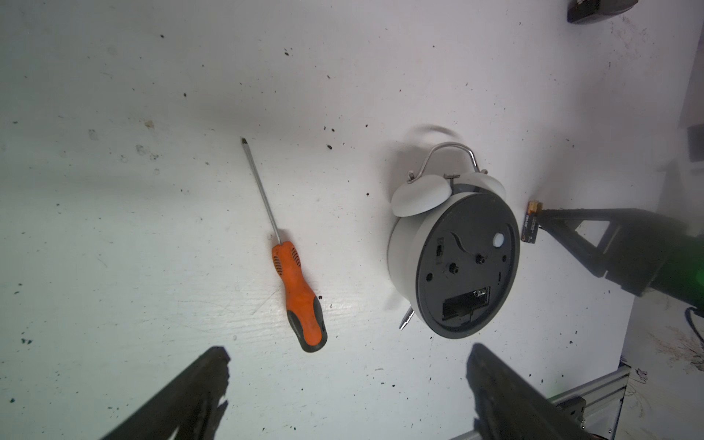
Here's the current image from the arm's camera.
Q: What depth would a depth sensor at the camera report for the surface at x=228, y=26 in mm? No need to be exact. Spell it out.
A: one hundred fifty-eight millimetres
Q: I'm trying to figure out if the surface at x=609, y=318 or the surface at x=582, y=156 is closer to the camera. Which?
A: the surface at x=582, y=156
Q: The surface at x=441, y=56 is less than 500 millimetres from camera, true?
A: yep
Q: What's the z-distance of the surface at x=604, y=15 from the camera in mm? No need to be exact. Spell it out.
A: two hundred eighty-seven millimetres
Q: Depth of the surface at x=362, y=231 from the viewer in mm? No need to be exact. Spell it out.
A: two hundred twenty-one millimetres
